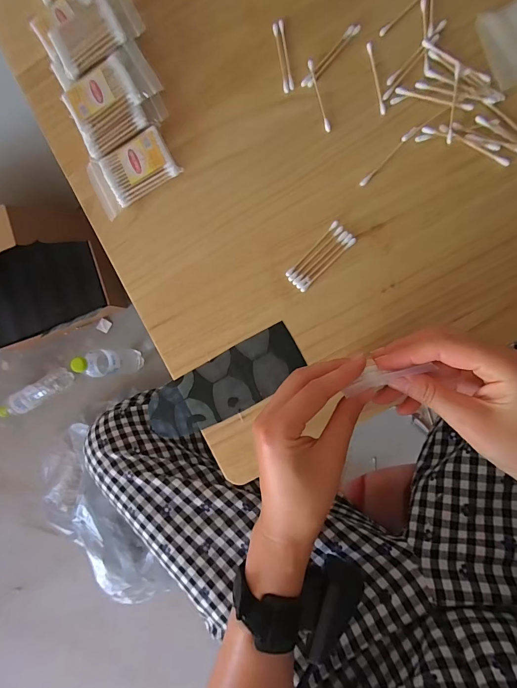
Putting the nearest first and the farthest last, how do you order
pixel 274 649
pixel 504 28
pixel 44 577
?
pixel 274 649 → pixel 504 28 → pixel 44 577

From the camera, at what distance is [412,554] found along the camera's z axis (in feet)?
1.022

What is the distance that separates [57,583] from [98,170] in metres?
1.238

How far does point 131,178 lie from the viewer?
13.70 inches

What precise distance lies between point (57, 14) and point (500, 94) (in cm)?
45.4

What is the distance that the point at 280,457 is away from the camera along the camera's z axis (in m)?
0.224

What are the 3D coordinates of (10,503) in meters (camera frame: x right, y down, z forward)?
(-0.724, 0.464, 0.983)

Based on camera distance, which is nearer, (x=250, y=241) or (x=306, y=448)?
(x=306, y=448)

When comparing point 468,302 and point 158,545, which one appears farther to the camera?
point 158,545

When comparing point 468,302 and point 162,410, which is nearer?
point 468,302

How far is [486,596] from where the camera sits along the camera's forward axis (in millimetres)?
280

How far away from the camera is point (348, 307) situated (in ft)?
1.082

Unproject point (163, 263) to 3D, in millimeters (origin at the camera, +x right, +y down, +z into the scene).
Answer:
(-102, -87, 363)

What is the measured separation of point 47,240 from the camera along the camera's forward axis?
661 millimetres

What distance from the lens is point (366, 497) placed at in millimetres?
411

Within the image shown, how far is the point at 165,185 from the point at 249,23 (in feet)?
0.613

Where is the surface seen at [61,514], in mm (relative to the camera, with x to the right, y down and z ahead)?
(-519, 447, 887)

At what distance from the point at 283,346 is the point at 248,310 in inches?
2.03

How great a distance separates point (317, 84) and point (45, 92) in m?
0.295

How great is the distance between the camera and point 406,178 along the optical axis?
32.3 cm

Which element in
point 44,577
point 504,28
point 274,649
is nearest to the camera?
point 274,649

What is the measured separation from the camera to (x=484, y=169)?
0.314m

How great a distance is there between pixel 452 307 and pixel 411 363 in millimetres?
128
